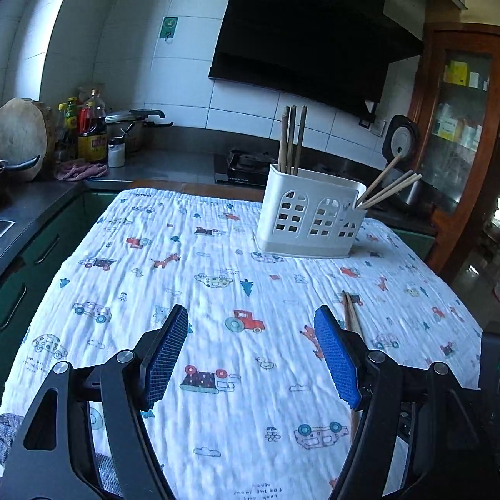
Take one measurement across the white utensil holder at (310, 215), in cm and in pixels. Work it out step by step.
Real size ≈ 15.8 cm
Opposite edges: (304, 257), (321, 173)
Size in the image = √((321 - 304)² + (257 - 173)²) = 86 px
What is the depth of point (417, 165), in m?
1.121
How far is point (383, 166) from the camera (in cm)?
129.8
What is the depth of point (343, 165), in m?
1.244
